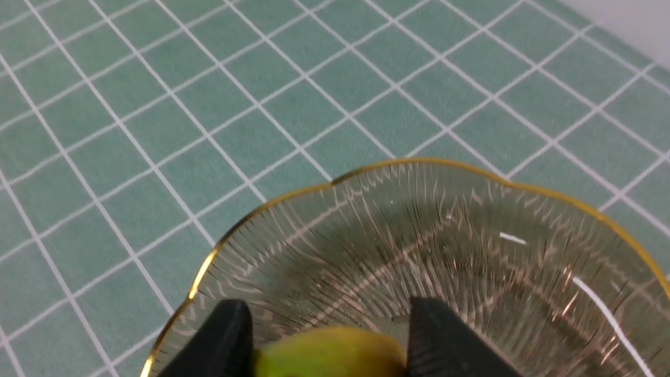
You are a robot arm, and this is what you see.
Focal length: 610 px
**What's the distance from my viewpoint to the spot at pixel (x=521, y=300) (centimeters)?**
28.9

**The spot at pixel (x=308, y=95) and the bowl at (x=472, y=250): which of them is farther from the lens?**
spot at pixel (x=308, y=95)

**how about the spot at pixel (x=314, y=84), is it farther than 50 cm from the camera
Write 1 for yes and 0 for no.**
0

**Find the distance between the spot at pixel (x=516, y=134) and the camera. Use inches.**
13.7

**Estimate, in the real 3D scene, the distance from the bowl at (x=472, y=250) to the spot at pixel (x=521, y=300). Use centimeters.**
3.3

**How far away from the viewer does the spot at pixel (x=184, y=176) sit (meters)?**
0.321

